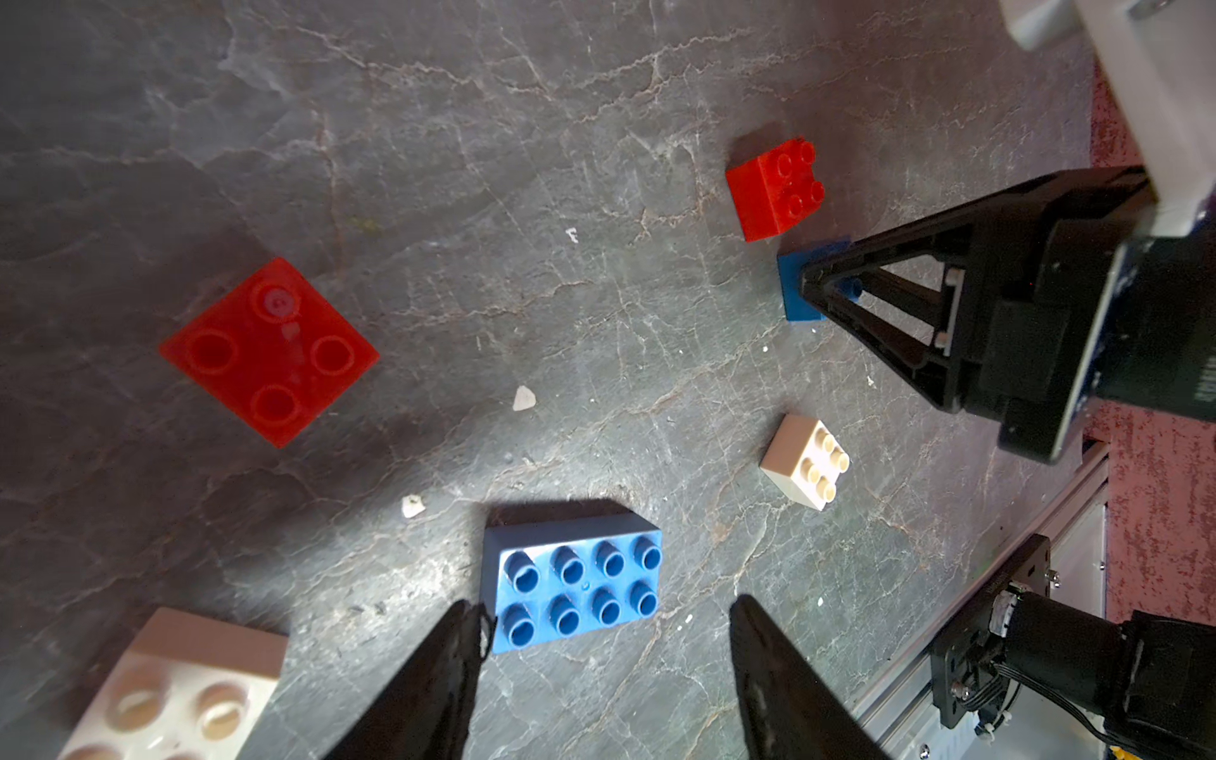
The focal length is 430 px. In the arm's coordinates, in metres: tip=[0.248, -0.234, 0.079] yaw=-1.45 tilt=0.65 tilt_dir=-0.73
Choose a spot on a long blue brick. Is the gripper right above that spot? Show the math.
Long blue brick: pixel (572, 585)
Spot straight below the gripper: (523, 531)
Gap right in the picture ≈ 0.014 m
Gap up in the picture ≈ -0.017 m
Picture right, in the arm's axes = (cos(yaw), sin(yaw)) = (cos(-1.45), sin(-1.45)) = (0.121, -0.993)
Picture up, in the arm's axes = (-sin(yaw), cos(yaw)) = (0.993, 0.121)
Move = gap right × picture right + gap up × picture up = 0.014 × (0.121, -0.993) + (-0.017) × (0.993, 0.121) = (-0.015, -0.016) m
Goal = tip + move = (0.248, -0.234) + (-0.015, -0.016) = (0.233, -0.250) m
Length of the move = √((-0.015)² + (-0.016)²) = 0.022 m
Lined up (within 0.02 m)? 0.022 ≥ 0.02, so no
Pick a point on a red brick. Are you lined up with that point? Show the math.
Red brick: pixel (269, 351)
Spot straight below the gripper: (523, 531)
Gap right in the picture ≈ -0.064 m
Gap up in the picture ≈ 0.056 m
Picture right, in the arm's axes = (cos(yaw), sin(yaw)) = (cos(-1.45), sin(-1.45)) = (0.121, -0.993)
Picture up, in the arm's axes = (-sin(yaw), cos(yaw)) = (0.993, 0.121)
Move = gap right × picture right + gap up × picture up = -0.064 × (0.121, -0.993) + 0.056 × (0.993, 0.121) = (0.048, 0.070) m
Goal = tip + move = (0.248, -0.234) + (0.048, 0.070) = (0.296, -0.164) m
Length of the move = √(0.048² + 0.070²) = 0.085 m
Lined up (within 0.02 m)? 0.085 ≥ 0.02, so no
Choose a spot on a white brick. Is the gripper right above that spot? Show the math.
White brick: pixel (178, 684)
Spot straight below the gripper: (523, 531)
Gap right in the picture ≈ -0.084 m
Gap up in the picture ≈ -0.015 m
Picture right, in the arm's axes = (cos(yaw), sin(yaw)) = (cos(-1.45), sin(-1.45)) = (0.121, -0.993)
Picture up, in the arm's axes = (-sin(yaw), cos(yaw)) = (0.993, 0.121)
Move = gap right × picture right + gap up × picture up = -0.084 × (0.121, -0.993) + (-0.015) × (0.993, 0.121) = (-0.025, 0.082) m
Goal = tip + move = (0.248, -0.234) + (-0.025, 0.082) = (0.223, -0.152) m
Length of the move = √((-0.025)² + 0.082²) = 0.086 m
Lined up (within 0.02 m)? 0.086 ≥ 0.02, so no
